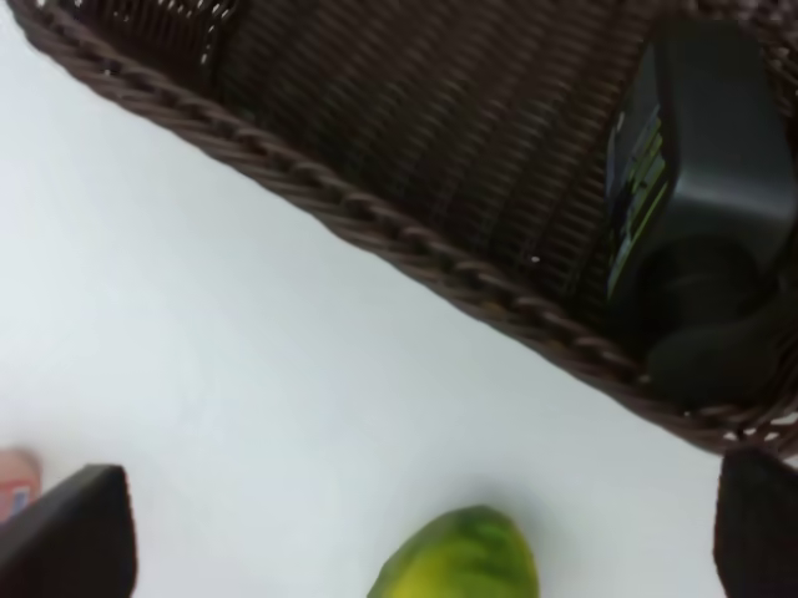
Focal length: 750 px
Question: Give the depth of the grey bottle at column 698, row 162 relative to the camera. [centimeters] Just the number.
Answer: 20.6

Question: Should the arm shift up or down, in the image from its camera, to be aimed at the grey bottle at column 698, row 162?
Answer: up

Question: By how much, and which way, is the grey bottle at column 698, row 162 off to the side of the gripper? [centimeters] Just the number. Positive means left.
Answer: -7.8

